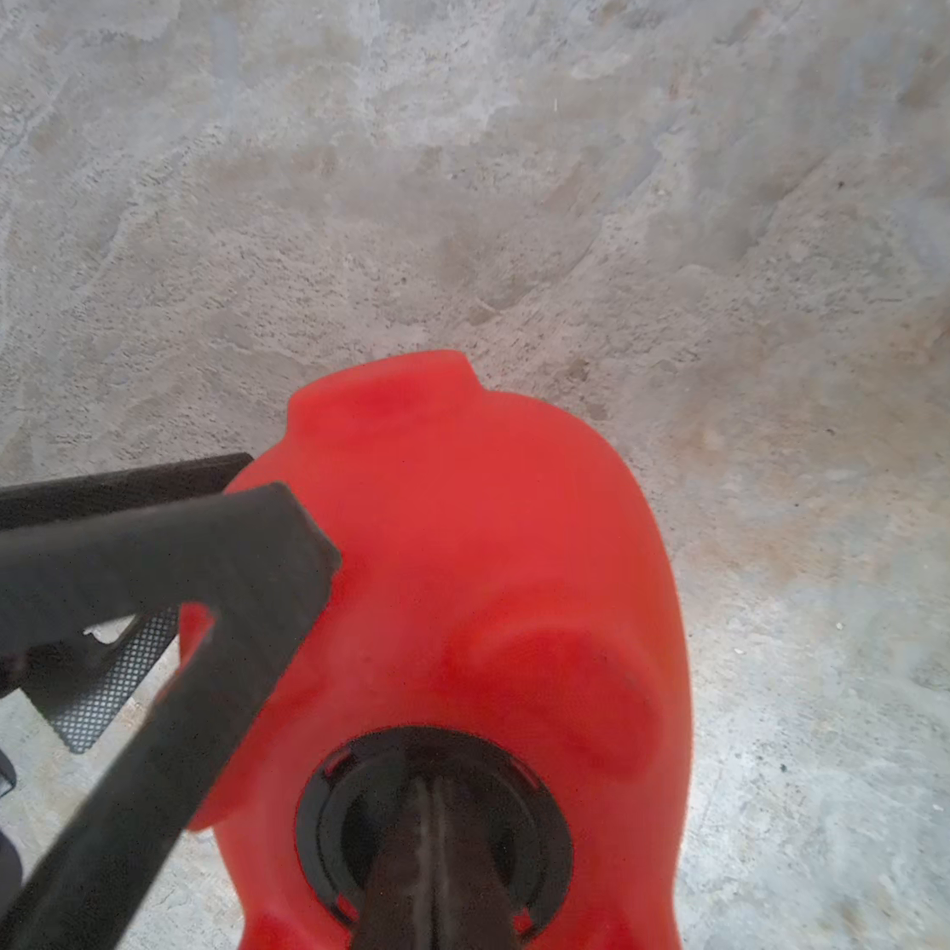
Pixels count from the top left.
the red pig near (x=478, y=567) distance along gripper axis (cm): 0.7
